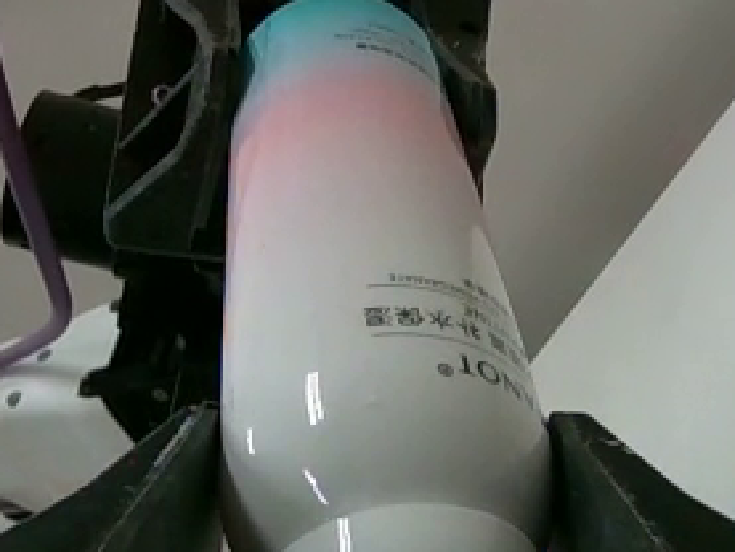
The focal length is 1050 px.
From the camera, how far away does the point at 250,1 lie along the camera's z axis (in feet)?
0.857

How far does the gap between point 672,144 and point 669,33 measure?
8.8cm

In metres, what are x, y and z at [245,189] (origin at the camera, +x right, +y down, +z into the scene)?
(-0.019, -0.014, 0.166)

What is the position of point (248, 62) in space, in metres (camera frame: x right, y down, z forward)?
(-0.025, -0.044, 0.219)

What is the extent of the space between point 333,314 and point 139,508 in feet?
0.113

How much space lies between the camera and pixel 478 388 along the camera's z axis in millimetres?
118

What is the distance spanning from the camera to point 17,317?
827 mm

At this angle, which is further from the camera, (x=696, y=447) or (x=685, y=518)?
(x=696, y=447)

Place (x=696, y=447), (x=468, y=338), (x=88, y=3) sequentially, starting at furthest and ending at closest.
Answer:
1. (x=88, y=3)
2. (x=696, y=447)
3. (x=468, y=338)

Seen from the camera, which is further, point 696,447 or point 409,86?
point 696,447

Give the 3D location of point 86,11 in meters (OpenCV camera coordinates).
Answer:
(-0.192, -0.180, 0.717)

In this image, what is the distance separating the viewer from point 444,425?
0.112 metres

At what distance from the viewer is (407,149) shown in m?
0.160

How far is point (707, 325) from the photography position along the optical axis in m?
0.617

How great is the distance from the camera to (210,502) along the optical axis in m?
0.129

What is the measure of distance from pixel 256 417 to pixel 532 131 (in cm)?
69.3

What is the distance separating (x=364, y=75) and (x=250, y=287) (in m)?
0.056

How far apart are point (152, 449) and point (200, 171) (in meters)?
0.108

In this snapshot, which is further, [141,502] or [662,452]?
[662,452]

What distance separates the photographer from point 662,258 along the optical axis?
2.280ft

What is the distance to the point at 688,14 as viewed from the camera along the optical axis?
74.8 cm

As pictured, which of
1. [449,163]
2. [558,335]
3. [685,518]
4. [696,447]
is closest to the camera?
[685,518]

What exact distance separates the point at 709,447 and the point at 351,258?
18.86 inches
